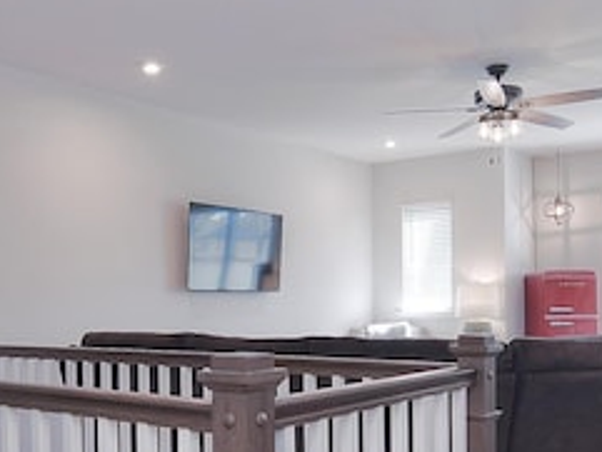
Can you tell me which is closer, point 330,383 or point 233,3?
point 330,383

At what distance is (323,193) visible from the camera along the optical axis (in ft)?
25.4

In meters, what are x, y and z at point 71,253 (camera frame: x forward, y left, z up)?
(5.16, 1.55, -0.19)

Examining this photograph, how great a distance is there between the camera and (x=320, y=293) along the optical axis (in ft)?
24.9

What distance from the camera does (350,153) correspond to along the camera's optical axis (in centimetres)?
793

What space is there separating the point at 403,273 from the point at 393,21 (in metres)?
4.34

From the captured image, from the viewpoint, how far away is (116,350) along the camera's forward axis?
12.4ft

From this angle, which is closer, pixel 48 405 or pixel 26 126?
pixel 48 405

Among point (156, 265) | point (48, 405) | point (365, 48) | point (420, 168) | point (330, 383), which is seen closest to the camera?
point (48, 405)

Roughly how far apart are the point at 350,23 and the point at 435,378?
2.69m

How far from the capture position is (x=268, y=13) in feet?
13.7

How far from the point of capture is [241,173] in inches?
263

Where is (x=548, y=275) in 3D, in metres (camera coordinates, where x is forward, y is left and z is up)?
(7.67, -2.41, -0.51)

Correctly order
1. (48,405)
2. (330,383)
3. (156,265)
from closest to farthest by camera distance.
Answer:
(48,405), (330,383), (156,265)

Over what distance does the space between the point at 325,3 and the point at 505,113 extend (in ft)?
5.00

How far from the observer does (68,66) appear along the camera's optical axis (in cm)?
492

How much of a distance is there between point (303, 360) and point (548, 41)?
2.84 m

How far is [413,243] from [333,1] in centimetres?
459

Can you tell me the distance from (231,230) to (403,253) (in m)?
2.60

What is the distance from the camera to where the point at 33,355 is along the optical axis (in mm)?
3740

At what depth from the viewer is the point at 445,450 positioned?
2.19 m

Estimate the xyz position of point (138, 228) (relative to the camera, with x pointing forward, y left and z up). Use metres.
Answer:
(5.66, 1.20, -0.03)
